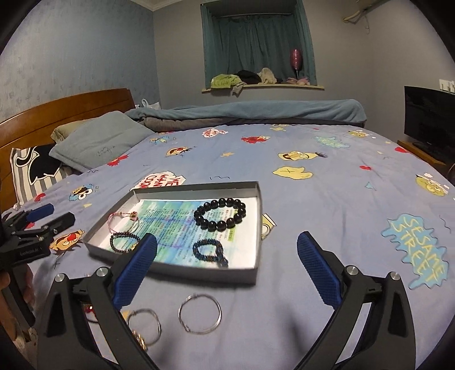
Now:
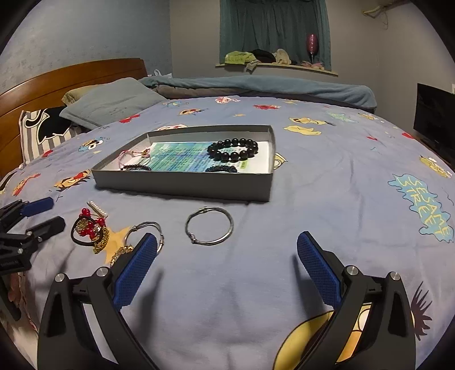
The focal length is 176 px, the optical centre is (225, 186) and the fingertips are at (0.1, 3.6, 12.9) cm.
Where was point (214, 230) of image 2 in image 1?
[205, 318]
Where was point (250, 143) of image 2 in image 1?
[237, 204]
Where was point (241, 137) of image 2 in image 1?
[228, 196]
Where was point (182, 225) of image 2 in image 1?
[176, 314]
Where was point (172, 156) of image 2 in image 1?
[159, 221]
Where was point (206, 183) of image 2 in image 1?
[193, 273]
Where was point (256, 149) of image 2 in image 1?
[244, 212]
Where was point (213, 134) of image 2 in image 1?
[200, 192]
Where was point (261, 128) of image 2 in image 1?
[248, 184]
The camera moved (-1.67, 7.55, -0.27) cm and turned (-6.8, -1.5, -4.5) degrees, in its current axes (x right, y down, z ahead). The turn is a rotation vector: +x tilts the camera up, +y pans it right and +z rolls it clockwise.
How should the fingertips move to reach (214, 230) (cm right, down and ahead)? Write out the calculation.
In image 1: (205, 318)
Lens distortion: too large to triangulate
Depth: about 15.9 cm
Right of the camera = (x - centre x) * depth / focal length = (214 - 225) * 15.9 / 176 = -1.0 cm
Down from the camera = (y - centre y) * depth / focal length = (230 - 186) * 15.9 / 176 = 4.0 cm
Offset = (right, down, depth) - fingertips = (-1.0, 4.0, 15.9) - (0.1, 3.6, 12.9) = (-1.1, 0.4, 3.0) cm
If I closed now, would that point be between the fingertips? no
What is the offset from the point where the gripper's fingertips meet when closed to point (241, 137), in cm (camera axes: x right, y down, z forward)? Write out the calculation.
In image 1: (228, 196)
Lens distortion: small
With the camera's turn undone = (228, 196) rotated by (6.8, 1.5, 4.5) degrees = (233, 175)
Disparity in y = 175 - 137 = 38 px
Pixels from centre = 175 - 186 = -11 px
Depth = (focal length * move down - pixels from centre * move ahead) / disparity = (176 * 7.55 - (-11) * (-0.27)) / 38 = (1328.8 - 2.97) / 38 = 1325.83 / 38 = 34.9 cm
Right of the camera: about 3.2 cm
Down from the camera: about -10.1 cm
Offset = (right, down, depth) - fingertips = (3.2, -10.1, 34.9) - (0.1, 3.6, 12.9) = (3.1, -13.7, 22.0) cm
If I closed now, would that point be between the fingertips? no
